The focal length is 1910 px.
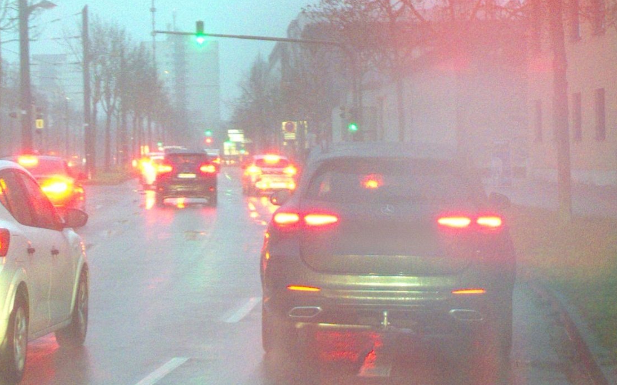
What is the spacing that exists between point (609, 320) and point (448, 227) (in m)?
3.07

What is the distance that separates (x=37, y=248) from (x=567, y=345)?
3.65 meters

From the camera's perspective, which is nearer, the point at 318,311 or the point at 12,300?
the point at 12,300

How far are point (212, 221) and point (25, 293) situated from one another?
198 cm

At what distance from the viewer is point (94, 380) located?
11402mm

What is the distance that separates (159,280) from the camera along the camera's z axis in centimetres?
1308

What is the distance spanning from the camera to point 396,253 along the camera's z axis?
43.0 feet

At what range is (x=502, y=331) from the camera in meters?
13.1

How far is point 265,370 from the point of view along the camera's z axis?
13031 millimetres

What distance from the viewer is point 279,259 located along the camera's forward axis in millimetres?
13093

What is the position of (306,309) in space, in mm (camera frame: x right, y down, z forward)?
(-10, 806, 13178)

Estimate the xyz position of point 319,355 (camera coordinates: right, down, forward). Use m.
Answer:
(0.07, 1.12, 13.14)

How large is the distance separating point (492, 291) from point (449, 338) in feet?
1.43

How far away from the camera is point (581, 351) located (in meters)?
13.1

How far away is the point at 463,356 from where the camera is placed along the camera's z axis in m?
13.1

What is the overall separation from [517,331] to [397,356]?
0.84 m

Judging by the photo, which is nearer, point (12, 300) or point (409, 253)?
point (12, 300)

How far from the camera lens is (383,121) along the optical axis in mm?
13130

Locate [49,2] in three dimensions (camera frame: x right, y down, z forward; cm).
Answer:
(-770, -562, 5673)

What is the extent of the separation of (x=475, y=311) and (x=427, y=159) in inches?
43.0

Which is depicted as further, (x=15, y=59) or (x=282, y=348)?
(x=282, y=348)
